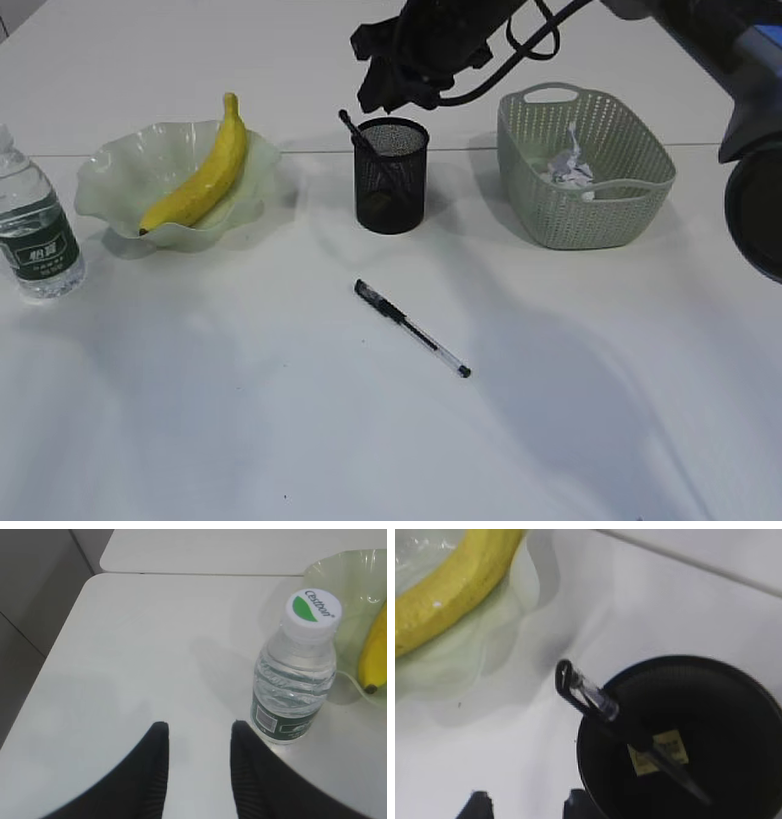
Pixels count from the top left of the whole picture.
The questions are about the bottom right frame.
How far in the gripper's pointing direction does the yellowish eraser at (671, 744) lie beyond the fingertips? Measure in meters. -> 0.117 m forward.
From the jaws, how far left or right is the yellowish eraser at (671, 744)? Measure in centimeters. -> Roughly 8.8 cm right.
